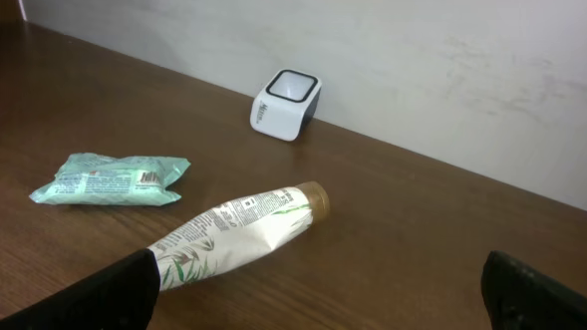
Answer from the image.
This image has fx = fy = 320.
Prompt: Are my fingertips within 30 centimeters of the tube near x=249, y=225?
Response: Yep.

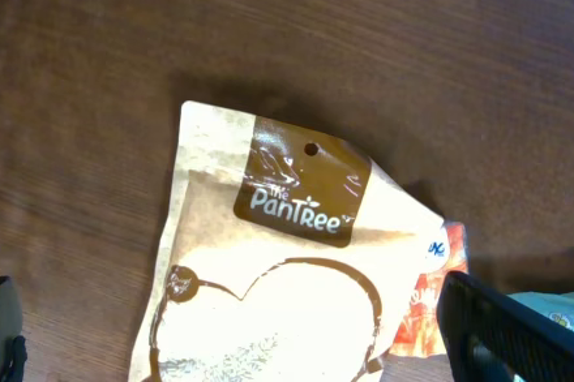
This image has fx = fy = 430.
Prompt: Are my fingertips within 30 centimeters of the beige snack pouch near x=290, y=262?
Response: Yep.

